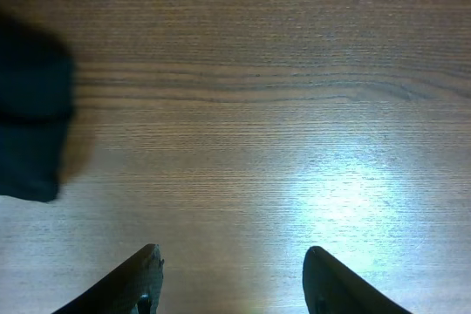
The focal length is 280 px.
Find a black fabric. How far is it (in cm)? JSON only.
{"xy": [14, 110], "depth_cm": 22.5}
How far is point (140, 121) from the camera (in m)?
0.24
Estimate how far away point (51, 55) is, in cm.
21.4
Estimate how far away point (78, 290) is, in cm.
31.2
